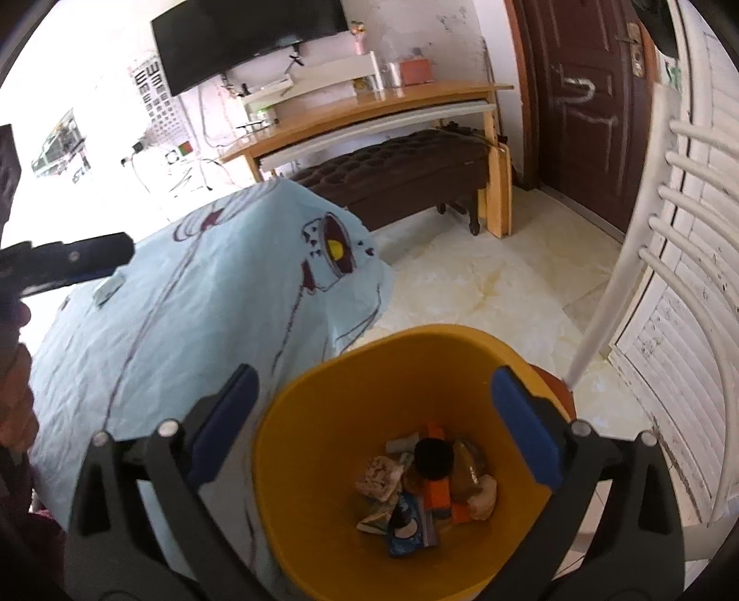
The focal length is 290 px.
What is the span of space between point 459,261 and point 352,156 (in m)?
0.672

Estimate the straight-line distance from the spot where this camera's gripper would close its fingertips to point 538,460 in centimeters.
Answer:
8.2

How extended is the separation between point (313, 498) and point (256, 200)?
309 mm

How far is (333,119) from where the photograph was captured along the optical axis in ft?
2.626

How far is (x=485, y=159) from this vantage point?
1.072 metres

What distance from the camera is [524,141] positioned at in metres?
1.396

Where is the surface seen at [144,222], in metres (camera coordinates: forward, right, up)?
(1.285, -1.411, 0.422)

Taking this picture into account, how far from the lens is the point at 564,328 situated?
86.3cm

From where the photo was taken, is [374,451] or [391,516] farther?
[374,451]

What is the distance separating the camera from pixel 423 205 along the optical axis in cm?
110.4

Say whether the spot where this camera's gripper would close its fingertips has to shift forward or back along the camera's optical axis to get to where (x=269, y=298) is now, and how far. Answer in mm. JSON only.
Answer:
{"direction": "forward", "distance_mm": 92}

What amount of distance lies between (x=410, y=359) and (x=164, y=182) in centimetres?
170.7

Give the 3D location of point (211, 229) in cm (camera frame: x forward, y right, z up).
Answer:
(24.0, -15.8, 6.0)

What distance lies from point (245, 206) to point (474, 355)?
0.256m

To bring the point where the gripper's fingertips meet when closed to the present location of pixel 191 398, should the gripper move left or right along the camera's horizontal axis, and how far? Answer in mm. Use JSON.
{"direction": "left", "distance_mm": 88}

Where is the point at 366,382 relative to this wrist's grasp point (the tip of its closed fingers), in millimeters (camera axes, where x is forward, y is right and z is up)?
(128, -9, -49)

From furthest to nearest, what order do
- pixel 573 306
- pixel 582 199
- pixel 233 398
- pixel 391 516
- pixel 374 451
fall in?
pixel 582 199, pixel 573 306, pixel 374 451, pixel 391 516, pixel 233 398

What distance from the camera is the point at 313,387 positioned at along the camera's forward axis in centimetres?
23.2

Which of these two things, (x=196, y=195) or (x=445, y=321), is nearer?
(x=445, y=321)

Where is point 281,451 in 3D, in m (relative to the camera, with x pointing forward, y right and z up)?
(0.200, -0.077, -0.133)

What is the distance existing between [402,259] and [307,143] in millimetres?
707

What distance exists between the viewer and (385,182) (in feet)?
3.206

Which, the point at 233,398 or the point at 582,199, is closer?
the point at 233,398

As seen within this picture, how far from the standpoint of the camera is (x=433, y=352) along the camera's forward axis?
0.248 m

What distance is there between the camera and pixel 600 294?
90.7 cm

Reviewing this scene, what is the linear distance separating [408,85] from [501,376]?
5.104 feet

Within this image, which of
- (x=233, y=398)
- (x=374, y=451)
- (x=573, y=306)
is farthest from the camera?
(x=573, y=306)
